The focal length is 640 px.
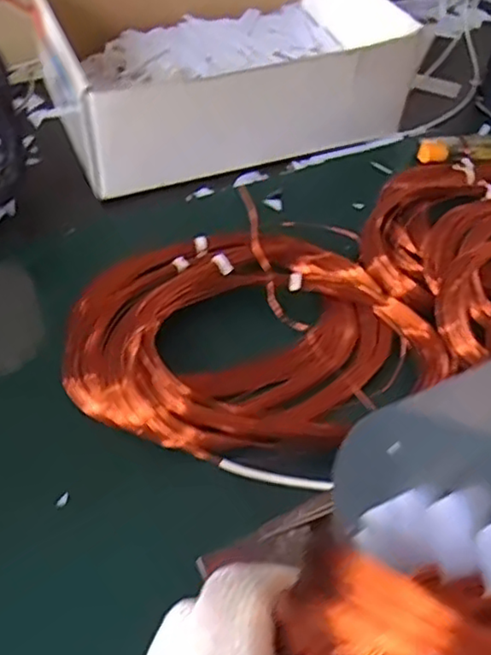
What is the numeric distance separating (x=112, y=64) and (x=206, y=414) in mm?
322

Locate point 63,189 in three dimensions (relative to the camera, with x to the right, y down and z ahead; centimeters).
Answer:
(-12.6, -9.6, 44.4)

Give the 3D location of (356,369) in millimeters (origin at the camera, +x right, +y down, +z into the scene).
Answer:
(59, 22, 344)

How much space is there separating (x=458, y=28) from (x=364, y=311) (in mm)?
402

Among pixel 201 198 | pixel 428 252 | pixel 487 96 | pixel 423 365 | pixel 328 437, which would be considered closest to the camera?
pixel 328 437

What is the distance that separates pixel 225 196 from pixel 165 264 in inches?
3.55

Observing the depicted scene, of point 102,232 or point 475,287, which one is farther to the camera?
point 102,232

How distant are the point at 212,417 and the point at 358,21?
36.0cm

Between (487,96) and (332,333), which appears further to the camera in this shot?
(487,96)

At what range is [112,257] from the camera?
0.41 metres

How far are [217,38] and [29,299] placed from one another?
0.28 meters

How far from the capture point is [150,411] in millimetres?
312

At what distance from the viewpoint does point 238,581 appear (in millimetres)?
167

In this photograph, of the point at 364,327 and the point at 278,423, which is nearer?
the point at 278,423

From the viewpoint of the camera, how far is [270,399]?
33.8 cm

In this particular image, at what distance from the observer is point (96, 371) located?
0.33 meters

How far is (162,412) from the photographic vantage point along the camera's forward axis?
0.31m

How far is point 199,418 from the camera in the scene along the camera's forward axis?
0.31 m

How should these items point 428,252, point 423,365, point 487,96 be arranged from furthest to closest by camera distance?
point 487,96 → point 428,252 → point 423,365

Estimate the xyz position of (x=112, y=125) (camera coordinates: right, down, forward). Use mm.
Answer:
(-82, -124, 395)

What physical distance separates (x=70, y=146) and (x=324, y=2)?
24.8cm

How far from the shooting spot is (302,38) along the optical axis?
0.53 metres

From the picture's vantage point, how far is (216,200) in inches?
17.61
